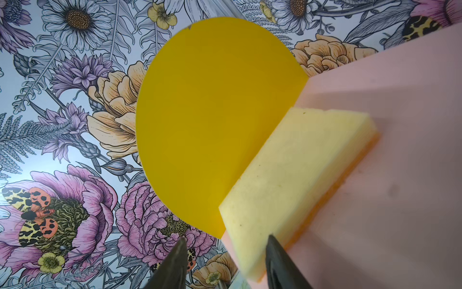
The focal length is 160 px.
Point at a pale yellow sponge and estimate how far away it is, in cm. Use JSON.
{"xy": [318, 142], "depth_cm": 10.5}
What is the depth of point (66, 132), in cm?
41.0
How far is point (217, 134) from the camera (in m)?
0.152
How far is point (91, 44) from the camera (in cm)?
39.4
